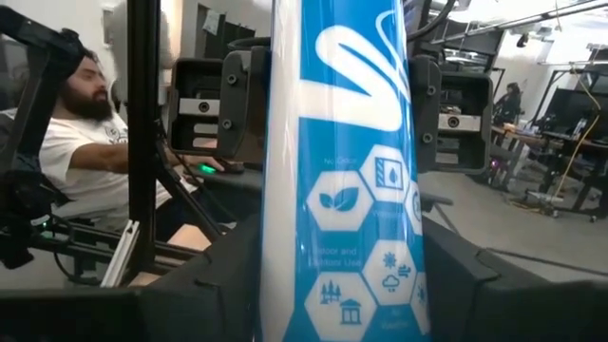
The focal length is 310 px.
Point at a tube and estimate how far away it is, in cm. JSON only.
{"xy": [343, 281], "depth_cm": 7.3}
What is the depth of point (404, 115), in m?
0.090
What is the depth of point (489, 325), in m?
0.060
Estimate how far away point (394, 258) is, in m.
0.076
